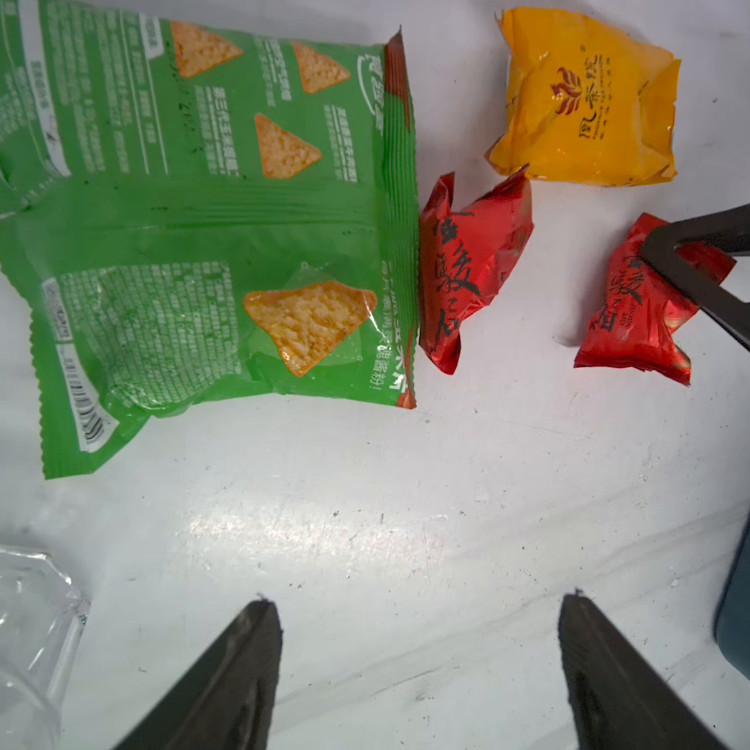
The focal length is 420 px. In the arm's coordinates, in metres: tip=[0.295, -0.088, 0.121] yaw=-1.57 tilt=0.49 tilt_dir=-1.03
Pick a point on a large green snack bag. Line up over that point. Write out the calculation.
Large green snack bag: pixel (192, 165)
Where the gripper would land: (301, 445)
Offset right in the image ~ -0.033 m
Offset up in the image ~ 0.098 m
Image right, in the arm's axes = (cos(yaw), sin(yaw)) = (cos(-1.57), sin(-1.57)) = (0.001, -1.000)
Image up, in the arm's axes = (-sin(yaw), cos(yaw)) = (1.000, 0.001)
Move = offset right * image right + offset up * image up = -0.033 * (0.001, -1.000) + 0.098 * (1.000, 0.001) = (0.098, 0.033) m
Goal = tip + move = (0.295, -0.088) + (0.098, 0.033) = (0.393, -0.055) m
Distance to move = sqrt(0.098**2 + 0.033**2) = 0.103 m
Lined up before the move (within 0.02 m)? 0.103 >= 0.02, so no
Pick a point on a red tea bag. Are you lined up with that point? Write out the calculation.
Red tea bag: pixel (471, 243)
Where the gripper would land: (301, 445)
Offset right in the image ~ 0.057 m
Offset up in the image ~ 0.080 m
Image right, in the arm's axes = (cos(yaw), sin(yaw)) = (cos(-1.57), sin(-1.57)) = (0.001, -1.000)
Image up, in the arm's axes = (-sin(yaw), cos(yaw)) = (1.000, 0.001)
Move = offset right * image right + offset up * image up = 0.057 * (0.001, -1.000) + 0.080 * (1.000, 0.001) = (0.080, -0.057) m
Goal = tip + move = (0.295, -0.088) + (0.080, -0.057) = (0.375, -0.145) m
Distance to move = sqrt(0.080**2 + (-0.057)**2) = 0.098 m
Lined up (within 0.02 m)? 0.098 >= 0.02, so no
